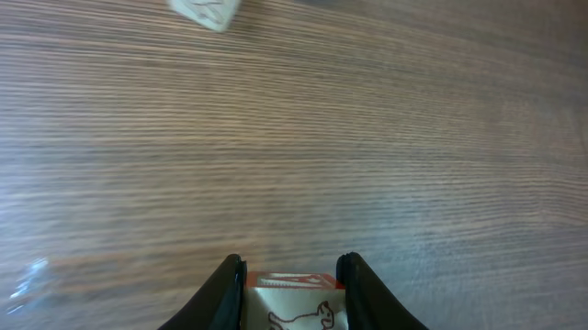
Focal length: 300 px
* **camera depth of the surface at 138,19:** 15.0 cm
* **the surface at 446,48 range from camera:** 22.7 cm
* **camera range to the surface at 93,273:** 11.8 cm
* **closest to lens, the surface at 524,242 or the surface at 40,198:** the surface at 40,198
